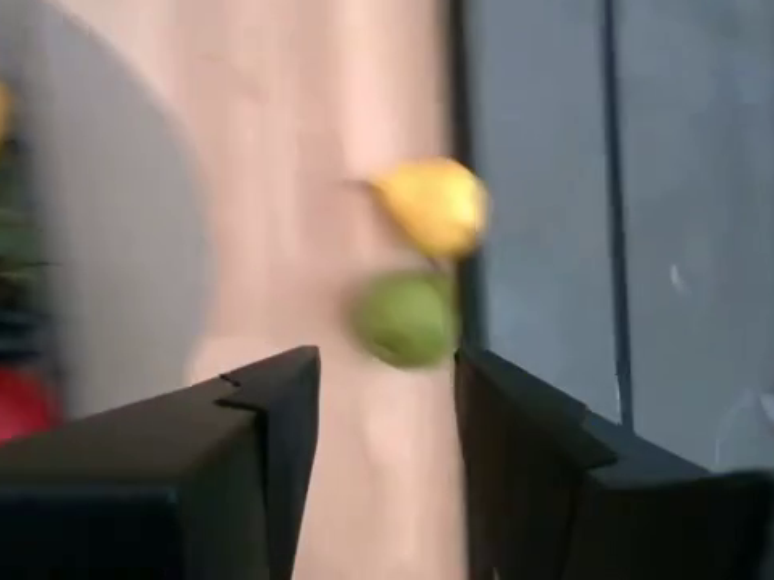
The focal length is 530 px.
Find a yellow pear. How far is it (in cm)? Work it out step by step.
Pixel: (434, 195)
Opposite edges: (403, 229), (471, 174)
Size in the image = sqrt((471 - 403)**2 + (229 - 174)**2) = 87 px
True size ~ 6.7 cm
Distance from the camera = focal length * true size / size in the image = 530 * 6.7 / 87 = 40.8 cm
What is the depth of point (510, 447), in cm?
7.8
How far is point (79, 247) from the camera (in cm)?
33.6
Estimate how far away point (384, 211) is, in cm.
42.7
